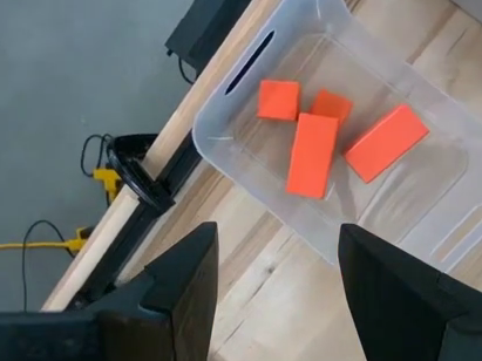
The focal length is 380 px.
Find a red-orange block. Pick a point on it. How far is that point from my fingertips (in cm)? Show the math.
Where the fingertips would meet: pixel (289, 243), depth ≈ 11.0 cm
Red-orange block: pixel (399, 130), depth ≈ 28.4 cm
Ahead = object depth - fingertip depth = 28.4 - 11.0 = 17.4 cm
Right of the fingertips ≈ 9.8 cm
Down from the fingertips ≈ -5.4 cm
Straight-line distance = sqrt(ahead^2 + right^2 + down^2) = sqrt(17.4^2 + 9.8^2 + (-5.4)^2) = 20.7 cm
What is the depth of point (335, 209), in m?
0.330
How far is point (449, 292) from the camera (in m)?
0.066
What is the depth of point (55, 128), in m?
1.342
